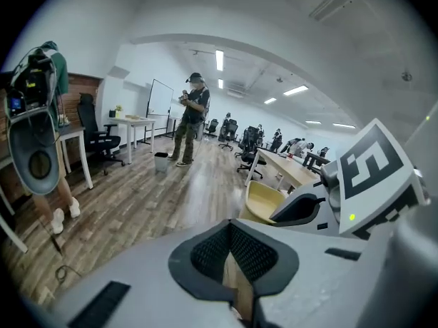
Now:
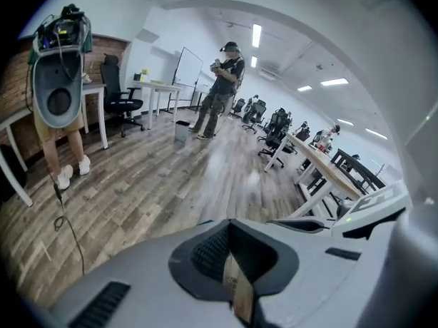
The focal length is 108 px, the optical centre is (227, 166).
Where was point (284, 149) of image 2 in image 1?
[259, 162]
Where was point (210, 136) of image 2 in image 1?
[189, 162]
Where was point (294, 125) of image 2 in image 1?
[267, 136]
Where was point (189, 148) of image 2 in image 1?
[171, 178]
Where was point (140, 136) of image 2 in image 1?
[121, 172]
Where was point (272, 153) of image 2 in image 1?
[249, 168]
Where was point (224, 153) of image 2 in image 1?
[204, 177]
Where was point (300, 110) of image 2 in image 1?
[270, 120]
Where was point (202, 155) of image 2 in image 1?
[184, 183]
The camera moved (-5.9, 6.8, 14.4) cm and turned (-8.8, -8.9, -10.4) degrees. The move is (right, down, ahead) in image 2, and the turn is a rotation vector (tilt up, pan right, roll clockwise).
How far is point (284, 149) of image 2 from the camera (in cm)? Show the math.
Same point in image 1: (259, 162)
Lens distortion: small
Without the rotation = (259, 162) rotated by (8.8, 8.9, 10.4) degrees = (281, 152)
Shift in x = 281 - 284 = -3 px, too small to triangulate
Estimated depth: about 204.7 cm
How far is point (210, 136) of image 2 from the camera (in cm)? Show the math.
Same point in image 1: (189, 162)
Lens distortion: small
Without the rotation = (189, 162) rotated by (8.8, 8.9, 10.4) degrees = (209, 140)
Shift in y = 140 - 136 = 4 px, too small to triangulate
Estimated depth: about 209.6 cm
